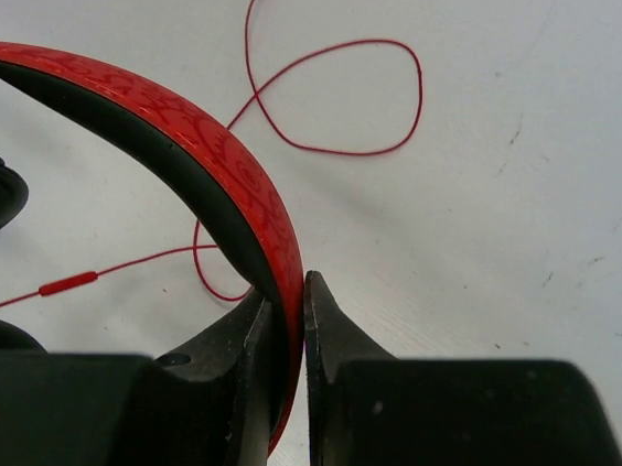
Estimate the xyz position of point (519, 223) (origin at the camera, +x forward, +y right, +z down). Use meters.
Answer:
(0.367, 0.179, -0.009)

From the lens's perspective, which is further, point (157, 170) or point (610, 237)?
point (610, 237)

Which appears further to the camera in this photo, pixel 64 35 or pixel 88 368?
pixel 64 35

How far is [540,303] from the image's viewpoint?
345mm

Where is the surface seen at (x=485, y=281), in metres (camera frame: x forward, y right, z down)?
(0.357, 0.145, 0.040)

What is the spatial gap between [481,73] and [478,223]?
0.156 metres

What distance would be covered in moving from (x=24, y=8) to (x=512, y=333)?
669mm

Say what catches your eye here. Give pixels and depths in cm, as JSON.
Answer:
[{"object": "headband", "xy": [225, 173], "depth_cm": 10.2}]

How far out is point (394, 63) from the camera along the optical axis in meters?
0.436

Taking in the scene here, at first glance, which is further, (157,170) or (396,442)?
(157,170)

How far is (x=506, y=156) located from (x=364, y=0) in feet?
0.766

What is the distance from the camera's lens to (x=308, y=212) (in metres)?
0.399

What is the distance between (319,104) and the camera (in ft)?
1.424

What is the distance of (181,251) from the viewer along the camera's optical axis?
405 millimetres

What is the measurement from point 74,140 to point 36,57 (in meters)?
0.418

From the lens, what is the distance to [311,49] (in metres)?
0.457

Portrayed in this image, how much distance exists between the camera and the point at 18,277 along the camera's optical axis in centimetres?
42.2

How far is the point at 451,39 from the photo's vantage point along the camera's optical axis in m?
0.435
